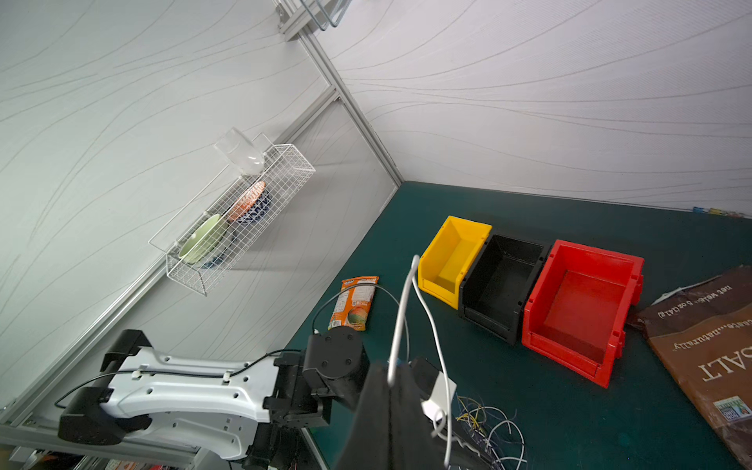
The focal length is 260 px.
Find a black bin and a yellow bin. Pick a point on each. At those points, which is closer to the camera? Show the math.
Black bin: pixel (497, 284), depth ≈ 58.0 cm
Yellow bin: pixel (447, 258), depth ≈ 67.6 cm
Compare the depths: 58.0 < 67.6
Closer: black bin
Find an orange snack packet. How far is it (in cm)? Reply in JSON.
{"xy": [353, 300], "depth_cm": 74.6}
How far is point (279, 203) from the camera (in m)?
0.66
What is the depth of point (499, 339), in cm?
51.3
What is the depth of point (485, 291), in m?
0.58
